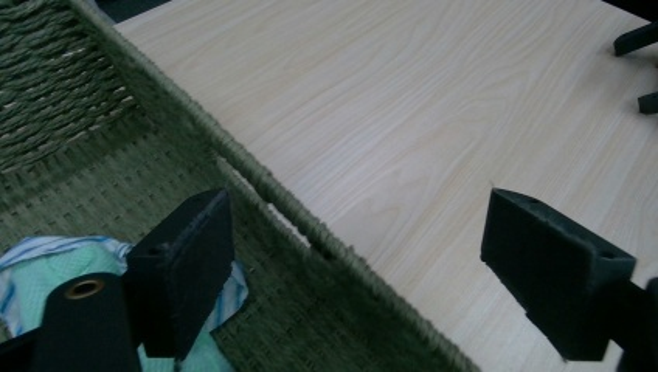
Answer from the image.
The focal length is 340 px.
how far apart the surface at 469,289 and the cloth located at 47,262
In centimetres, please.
around 27.2 cm
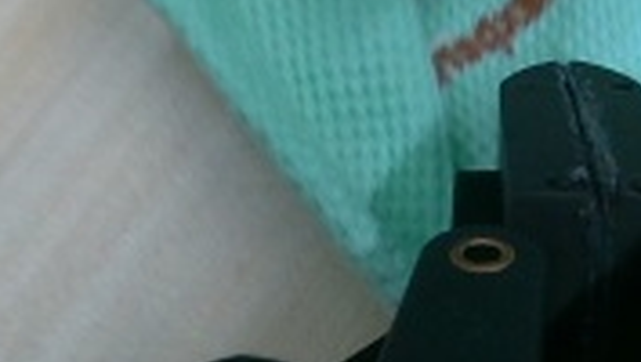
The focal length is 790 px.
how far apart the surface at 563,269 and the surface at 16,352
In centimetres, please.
around 7.7 cm
